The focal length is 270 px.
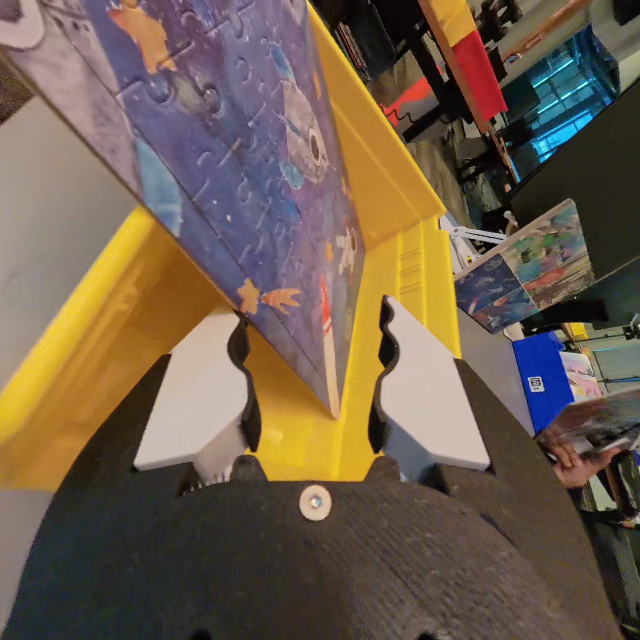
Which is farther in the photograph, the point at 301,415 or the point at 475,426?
the point at 301,415

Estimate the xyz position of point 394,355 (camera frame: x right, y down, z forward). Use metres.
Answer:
(0.026, 0.013, 0.095)

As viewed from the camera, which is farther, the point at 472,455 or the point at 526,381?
the point at 526,381

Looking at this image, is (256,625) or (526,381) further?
(526,381)

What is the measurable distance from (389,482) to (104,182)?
0.214 metres

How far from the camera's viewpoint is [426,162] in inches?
134.26

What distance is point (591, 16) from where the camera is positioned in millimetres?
4889

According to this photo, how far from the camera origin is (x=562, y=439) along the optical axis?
454mm

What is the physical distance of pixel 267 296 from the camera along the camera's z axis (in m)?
0.126

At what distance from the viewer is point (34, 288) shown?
5.08 inches

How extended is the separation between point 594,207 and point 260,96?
23.56 inches

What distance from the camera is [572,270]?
1.732ft

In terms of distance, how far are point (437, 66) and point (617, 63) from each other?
6127 mm

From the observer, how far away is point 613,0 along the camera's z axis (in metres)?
4.691

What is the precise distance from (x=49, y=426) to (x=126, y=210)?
13.8 cm

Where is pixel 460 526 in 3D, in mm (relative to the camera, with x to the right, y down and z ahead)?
(25, 36, 47)

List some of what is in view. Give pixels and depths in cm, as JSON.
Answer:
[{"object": "puzzle board", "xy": [242, 166], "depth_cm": 10.7}, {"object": "bin", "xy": [381, 166], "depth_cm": 26.1}, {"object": "box", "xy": [523, 270], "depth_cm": 50.2}]

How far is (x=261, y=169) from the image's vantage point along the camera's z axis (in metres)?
0.119
